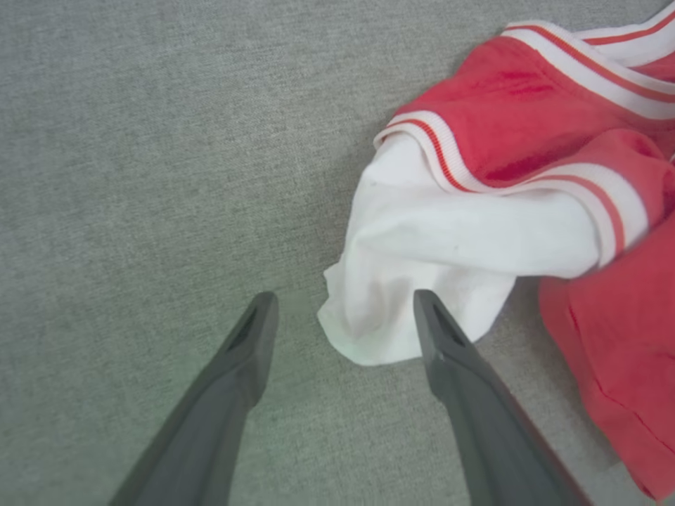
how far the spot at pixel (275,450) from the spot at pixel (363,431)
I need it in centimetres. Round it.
~4cm

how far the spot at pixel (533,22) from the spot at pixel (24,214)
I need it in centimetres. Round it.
~23cm

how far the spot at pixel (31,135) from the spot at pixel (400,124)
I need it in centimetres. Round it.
~15cm

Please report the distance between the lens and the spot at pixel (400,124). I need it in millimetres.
~138mm

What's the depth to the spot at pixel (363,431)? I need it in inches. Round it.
~6in

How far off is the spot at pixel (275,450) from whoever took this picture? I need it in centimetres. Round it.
~15cm

